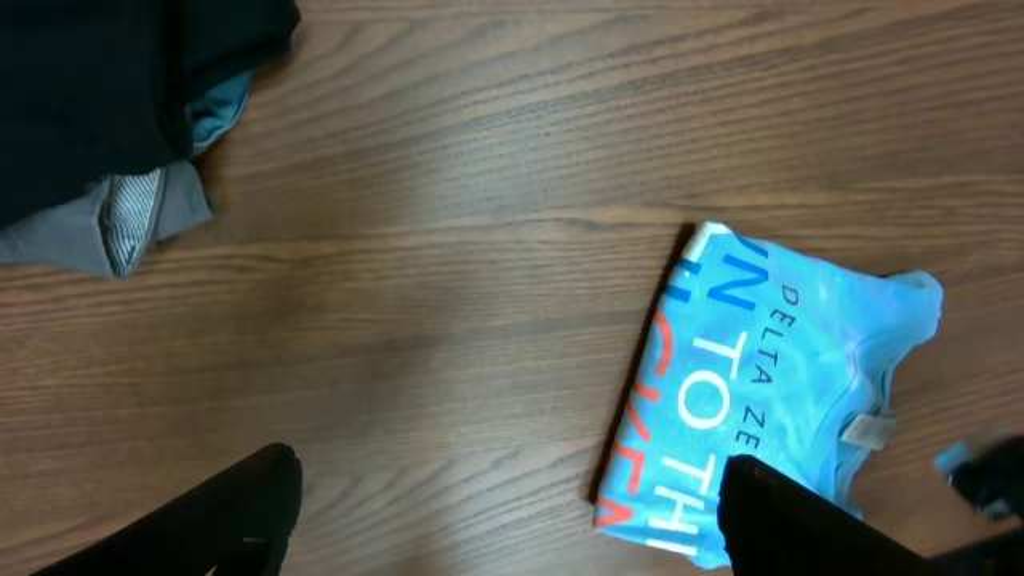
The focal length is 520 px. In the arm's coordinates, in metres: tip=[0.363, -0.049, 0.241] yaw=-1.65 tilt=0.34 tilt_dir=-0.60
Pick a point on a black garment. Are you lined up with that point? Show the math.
Black garment: at (108, 61)
Where the gripper would land: (444, 280)
Error right in the picture: about -0.121 m
Error up in the picture: about 0.097 m
Picture right, in the arm's axes = (cos(yaw), sin(yaw)) = (cos(-1.65), sin(-1.65)) = (-0.079, -0.997)
Picture up, in the arm's axes = (-sin(yaw), cos(yaw)) = (0.997, -0.079)
Move = error right * picture right + error up * picture up = -0.121 * (-0.079, -0.997) + 0.097 * (0.997, -0.079) = (0.106, 0.113) m
Target = tip + move = (0.363, -0.049) + (0.106, 0.113) = (0.469, 0.064) m
Distance to move = sqrt(0.106^2 + 0.113^2) = 0.155 m
Lined up (within 0.02 m)? 0.155 >= 0.02, so no
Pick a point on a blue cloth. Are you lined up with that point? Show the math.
Blue cloth: at (784, 336)
Where the gripper would land: (444, 280)
Error right in the picture: about 0.226 m
Error up in the picture: about -0.036 m
Picture right, in the arm's axes = (cos(yaw), sin(yaw)) = (cos(-1.65), sin(-1.65)) = (-0.079, -0.997)
Picture up, in the arm's axes = (-sin(yaw), cos(yaw)) = (0.997, -0.079)
Move = error right * picture right + error up * picture up = 0.226 * (-0.079, -0.997) + (-0.036) * (0.997, -0.079) = (-0.054, -0.222) m
Target = tip + move = (0.363, -0.049) + (-0.054, -0.222) = (0.309, -0.271) m
Distance to move = sqrt((-0.054)^2 + (-0.222)^2) = 0.228 m
Lined up (within 0.02 m)? 0.228 >= 0.02, so no
